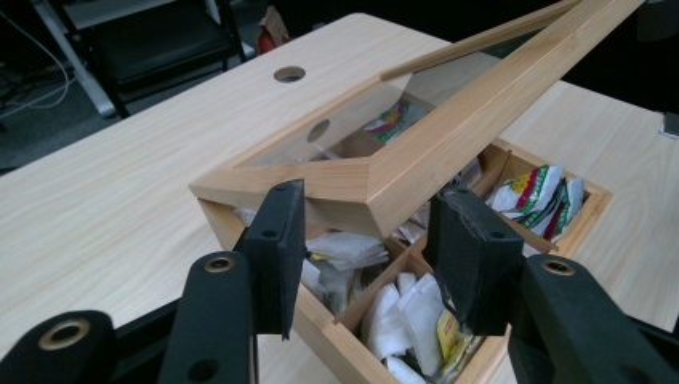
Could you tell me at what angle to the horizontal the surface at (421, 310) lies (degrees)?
Around 39 degrees
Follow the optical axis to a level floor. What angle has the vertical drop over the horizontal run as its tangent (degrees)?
Around 48 degrees
